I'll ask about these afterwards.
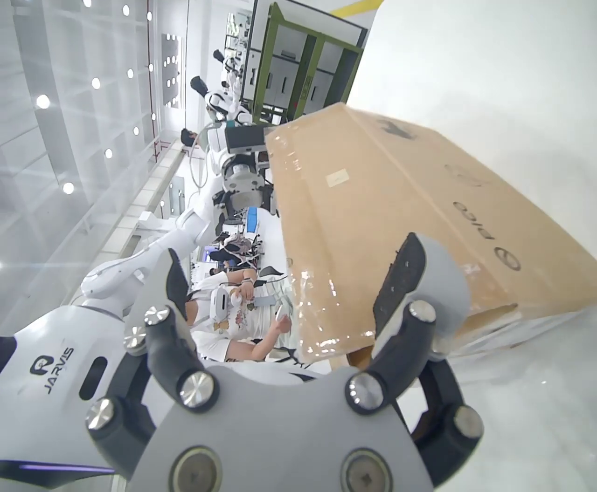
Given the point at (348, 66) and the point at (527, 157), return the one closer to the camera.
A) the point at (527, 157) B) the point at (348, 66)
A

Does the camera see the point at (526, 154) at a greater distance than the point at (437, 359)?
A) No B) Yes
B

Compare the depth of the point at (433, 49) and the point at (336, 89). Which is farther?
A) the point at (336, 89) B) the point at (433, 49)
A

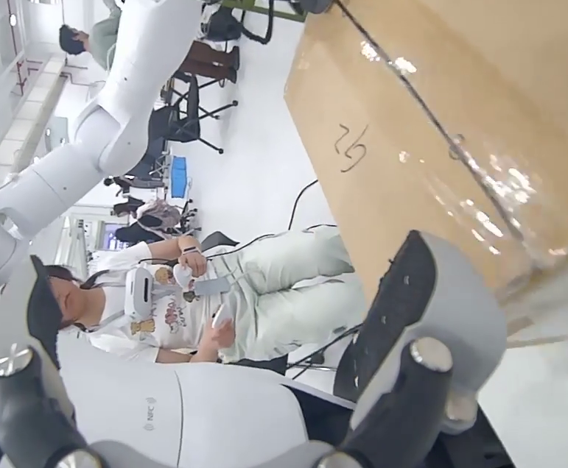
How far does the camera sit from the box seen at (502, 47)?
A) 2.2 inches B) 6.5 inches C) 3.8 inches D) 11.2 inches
B

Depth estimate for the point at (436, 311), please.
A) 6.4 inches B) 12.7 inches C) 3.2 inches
C

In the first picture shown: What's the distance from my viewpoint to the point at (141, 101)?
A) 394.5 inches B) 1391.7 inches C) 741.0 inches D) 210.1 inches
D

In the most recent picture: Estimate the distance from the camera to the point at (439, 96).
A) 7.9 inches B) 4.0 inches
A

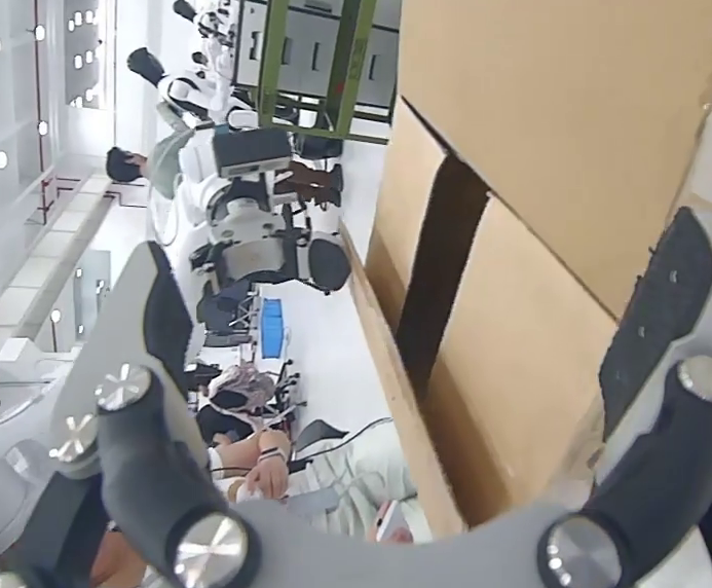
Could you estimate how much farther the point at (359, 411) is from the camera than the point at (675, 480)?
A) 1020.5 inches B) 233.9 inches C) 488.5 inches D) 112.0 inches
D

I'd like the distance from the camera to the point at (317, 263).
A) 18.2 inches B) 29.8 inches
A

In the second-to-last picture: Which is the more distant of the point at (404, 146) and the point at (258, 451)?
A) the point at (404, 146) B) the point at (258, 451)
B

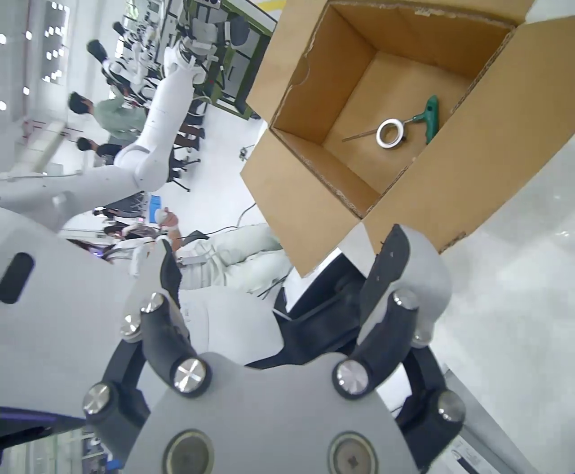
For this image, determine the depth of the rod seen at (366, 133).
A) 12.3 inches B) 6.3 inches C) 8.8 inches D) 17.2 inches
D

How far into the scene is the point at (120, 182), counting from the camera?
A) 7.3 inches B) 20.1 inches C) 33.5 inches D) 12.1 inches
B

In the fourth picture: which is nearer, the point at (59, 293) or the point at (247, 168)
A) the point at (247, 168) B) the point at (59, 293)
B

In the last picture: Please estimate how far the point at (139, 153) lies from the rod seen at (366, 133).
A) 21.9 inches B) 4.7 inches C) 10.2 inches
A

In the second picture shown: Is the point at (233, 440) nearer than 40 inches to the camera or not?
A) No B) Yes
B

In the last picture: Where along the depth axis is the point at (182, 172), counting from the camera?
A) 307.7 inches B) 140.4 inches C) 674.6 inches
B

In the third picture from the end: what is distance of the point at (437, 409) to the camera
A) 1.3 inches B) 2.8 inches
B

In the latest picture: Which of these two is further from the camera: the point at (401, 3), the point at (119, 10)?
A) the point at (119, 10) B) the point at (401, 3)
A

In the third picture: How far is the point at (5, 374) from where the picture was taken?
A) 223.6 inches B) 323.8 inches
A

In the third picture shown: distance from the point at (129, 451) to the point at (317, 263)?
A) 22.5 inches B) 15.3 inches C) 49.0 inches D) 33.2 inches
B

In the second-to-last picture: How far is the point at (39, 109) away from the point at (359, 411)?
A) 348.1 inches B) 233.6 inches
B

